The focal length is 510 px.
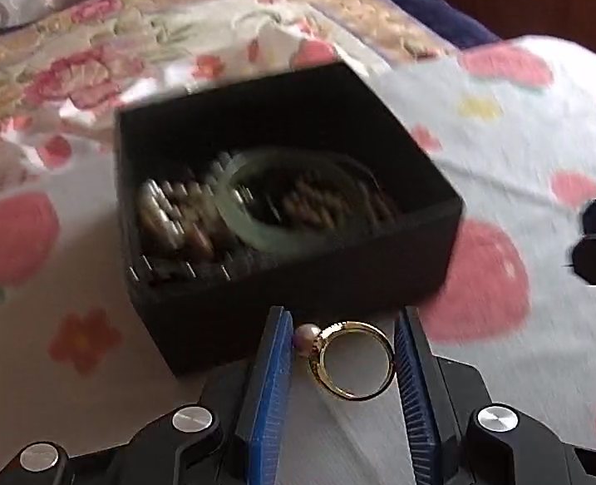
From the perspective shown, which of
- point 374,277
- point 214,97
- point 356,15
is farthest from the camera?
point 356,15

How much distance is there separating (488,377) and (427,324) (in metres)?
0.04

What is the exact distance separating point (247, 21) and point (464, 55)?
31.90 inches

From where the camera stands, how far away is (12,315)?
9.08 inches

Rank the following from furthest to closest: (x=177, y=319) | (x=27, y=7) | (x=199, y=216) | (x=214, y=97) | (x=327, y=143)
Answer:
(x=27, y=7), (x=327, y=143), (x=214, y=97), (x=199, y=216), (x=177, y=319)

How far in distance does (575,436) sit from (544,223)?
0.397 ft

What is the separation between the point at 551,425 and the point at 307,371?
0.10m

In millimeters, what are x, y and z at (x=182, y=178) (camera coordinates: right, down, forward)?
(-63, -34, 271)

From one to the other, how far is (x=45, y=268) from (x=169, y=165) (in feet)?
0.29

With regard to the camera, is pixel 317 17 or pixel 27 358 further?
pixel 317 17

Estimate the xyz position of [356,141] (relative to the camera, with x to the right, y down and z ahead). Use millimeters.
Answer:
(31, -54, 272)

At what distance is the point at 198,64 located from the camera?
90.3 cm

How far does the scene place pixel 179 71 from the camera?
2.895 feet

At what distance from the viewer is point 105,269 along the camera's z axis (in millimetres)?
249

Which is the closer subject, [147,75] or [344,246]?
[344,246]

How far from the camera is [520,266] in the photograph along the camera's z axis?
9.22 inches

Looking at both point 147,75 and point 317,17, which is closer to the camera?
point 147,75

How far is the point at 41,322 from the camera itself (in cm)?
22.8

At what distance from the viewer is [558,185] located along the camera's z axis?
0.27m

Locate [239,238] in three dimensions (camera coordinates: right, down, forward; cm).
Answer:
(-2.5, -0.2, 22.0)

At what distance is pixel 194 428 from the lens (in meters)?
0.08

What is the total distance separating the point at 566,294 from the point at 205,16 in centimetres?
108.2

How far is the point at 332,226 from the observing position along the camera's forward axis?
0.24m
